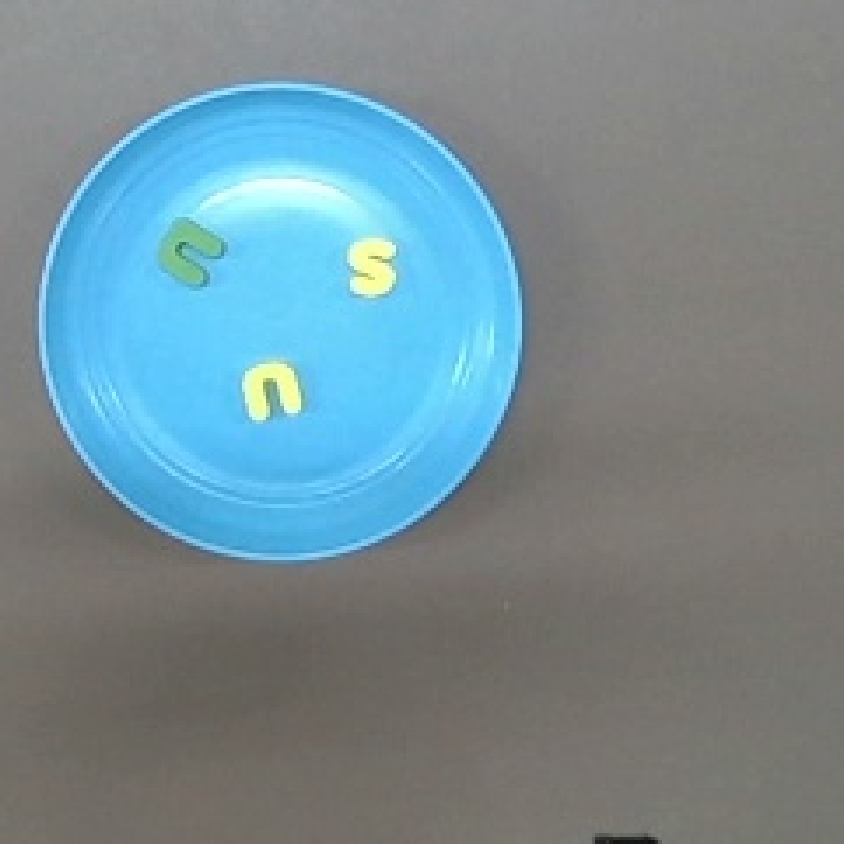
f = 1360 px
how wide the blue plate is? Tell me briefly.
Roughly 19.6 centimetres.

